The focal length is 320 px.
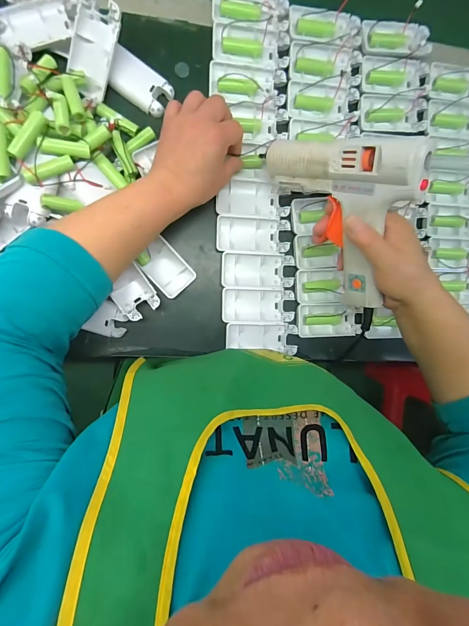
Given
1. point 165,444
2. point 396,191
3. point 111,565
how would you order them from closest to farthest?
point 111,565, point 165,444, point 396,191

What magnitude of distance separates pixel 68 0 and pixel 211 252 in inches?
12.07

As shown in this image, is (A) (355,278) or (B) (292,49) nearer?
(A) (355,278)

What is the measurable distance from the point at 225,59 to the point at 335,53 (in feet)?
0.47

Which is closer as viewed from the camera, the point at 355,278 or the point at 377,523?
the point at 377,523

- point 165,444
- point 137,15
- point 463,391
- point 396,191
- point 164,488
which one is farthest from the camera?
point 137,15

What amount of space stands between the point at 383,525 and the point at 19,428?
10.21 inches

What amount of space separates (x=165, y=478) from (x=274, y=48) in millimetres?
492

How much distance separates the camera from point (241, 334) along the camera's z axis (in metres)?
0.43

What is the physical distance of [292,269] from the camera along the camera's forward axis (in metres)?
0.43

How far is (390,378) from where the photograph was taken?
107.7 cm

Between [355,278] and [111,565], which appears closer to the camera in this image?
[111,565]

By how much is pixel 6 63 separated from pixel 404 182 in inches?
15.73

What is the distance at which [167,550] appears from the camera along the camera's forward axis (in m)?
0.19

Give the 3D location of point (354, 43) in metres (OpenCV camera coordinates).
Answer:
(0.155, -0.347, 0.417)

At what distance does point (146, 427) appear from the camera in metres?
0.26

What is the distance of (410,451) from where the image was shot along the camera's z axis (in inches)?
11.04

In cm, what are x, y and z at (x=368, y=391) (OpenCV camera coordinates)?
(46.9, 27.5, 113.3)

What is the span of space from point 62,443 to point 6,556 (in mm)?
79

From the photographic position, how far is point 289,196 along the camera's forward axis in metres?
0.42

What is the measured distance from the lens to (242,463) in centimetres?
25.8

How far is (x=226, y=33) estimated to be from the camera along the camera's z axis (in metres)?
0.39

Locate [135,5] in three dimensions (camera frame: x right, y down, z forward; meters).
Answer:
(-0.118, -0.364, 0.384)
